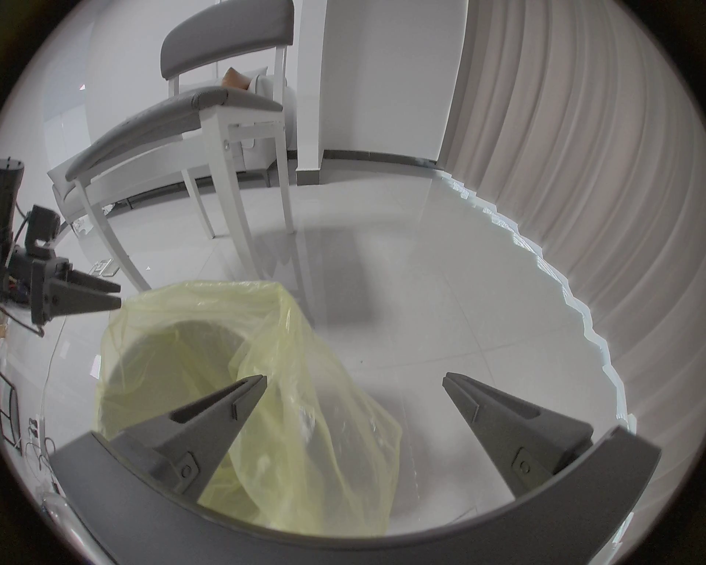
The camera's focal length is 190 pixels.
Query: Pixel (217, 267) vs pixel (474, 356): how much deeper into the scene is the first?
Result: by 139 millimeters
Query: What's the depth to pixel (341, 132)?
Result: Estimated at 1384 millimeters.
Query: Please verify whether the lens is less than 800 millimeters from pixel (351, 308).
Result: yes
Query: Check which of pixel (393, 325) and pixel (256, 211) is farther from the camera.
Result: Pixel (256, 211), by depth.
